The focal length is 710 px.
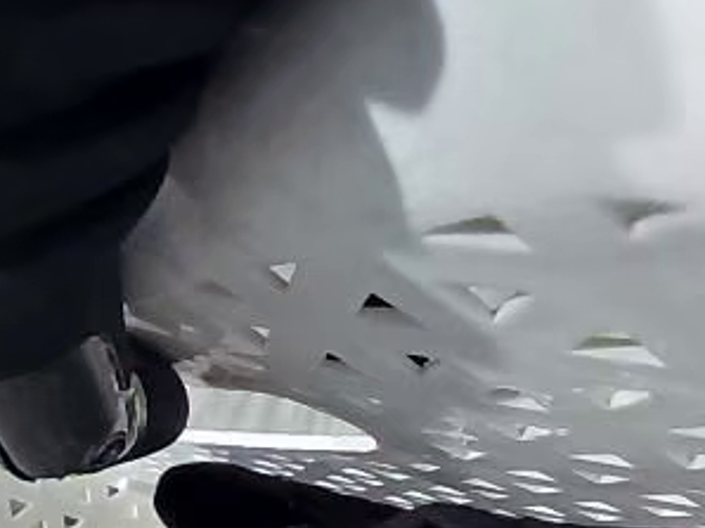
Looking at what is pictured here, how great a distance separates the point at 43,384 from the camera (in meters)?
0.08

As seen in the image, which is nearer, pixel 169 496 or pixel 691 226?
pixel 691 226

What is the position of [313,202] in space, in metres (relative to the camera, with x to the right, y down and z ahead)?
(-0.004, -0.006, 0.069)

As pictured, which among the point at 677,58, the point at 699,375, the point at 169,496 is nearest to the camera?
the point at 677,58

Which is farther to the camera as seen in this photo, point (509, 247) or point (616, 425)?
point (616, 425)

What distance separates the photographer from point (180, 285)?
0.296ft

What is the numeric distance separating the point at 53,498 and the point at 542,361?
18.4 cm

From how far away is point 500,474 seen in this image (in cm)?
12.3

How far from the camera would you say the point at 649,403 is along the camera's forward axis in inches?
3.40

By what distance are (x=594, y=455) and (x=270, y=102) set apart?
7.5cm

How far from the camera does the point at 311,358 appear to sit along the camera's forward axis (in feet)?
0.33

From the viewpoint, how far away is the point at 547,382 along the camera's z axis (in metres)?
0.09

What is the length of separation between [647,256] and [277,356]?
0.06 m

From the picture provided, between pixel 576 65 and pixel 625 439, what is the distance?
0.07 m

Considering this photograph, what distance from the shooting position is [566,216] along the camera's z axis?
2.41 inches

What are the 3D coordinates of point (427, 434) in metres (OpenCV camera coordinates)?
(0.012, 0.028, 0.115)

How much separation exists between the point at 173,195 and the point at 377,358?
3.5 cm

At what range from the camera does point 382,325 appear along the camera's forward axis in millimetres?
86

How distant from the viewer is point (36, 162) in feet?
0.19

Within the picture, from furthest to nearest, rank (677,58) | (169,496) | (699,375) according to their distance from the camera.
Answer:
(169,496), (699,375), (677,58)

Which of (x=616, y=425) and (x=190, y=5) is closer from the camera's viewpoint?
(x=190, y=5)

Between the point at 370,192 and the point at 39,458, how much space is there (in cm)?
5.9

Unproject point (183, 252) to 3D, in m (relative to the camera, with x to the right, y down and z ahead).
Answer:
(-0.020, -0.001, 0.084)
